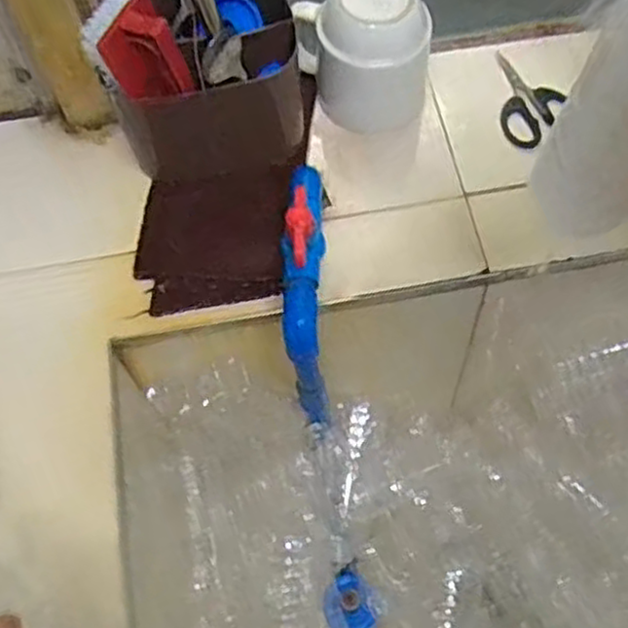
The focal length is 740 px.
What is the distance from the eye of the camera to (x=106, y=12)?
0.527m

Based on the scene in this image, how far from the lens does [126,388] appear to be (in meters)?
0.651

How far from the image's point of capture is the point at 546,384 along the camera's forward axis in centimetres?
84.0

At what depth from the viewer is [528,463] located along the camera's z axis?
779mm

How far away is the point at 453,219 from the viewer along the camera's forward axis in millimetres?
647

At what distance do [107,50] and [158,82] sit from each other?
4.4cm

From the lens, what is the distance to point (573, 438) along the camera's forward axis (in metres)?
0.856

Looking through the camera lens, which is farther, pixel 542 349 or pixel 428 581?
pixel 542 349

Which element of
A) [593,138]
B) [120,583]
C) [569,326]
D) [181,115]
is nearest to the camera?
[593,138]

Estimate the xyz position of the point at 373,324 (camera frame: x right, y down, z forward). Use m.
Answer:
(0.066, 0.012, 0.823)

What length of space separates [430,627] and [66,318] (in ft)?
1.523

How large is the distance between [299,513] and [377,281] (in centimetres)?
29.7

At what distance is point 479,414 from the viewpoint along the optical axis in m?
0.856

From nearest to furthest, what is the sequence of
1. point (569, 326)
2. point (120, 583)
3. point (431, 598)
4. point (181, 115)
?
point (120, 583)
point (181, 115)
point (431, 598)
point (569, 326)

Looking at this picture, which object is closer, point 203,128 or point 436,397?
point 203,128

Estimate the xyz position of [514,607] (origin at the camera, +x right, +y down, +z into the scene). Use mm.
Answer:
(205, 300, 745)

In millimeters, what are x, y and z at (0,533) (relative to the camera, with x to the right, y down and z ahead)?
(-219, 153, 526)

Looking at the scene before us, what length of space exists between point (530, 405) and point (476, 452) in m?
0.084

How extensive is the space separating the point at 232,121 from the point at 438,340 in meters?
0.342

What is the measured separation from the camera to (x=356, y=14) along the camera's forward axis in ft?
1.966

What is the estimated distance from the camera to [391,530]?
31.63 inches

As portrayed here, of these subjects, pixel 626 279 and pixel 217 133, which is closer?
pixel 217 133

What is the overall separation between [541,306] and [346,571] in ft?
1.184
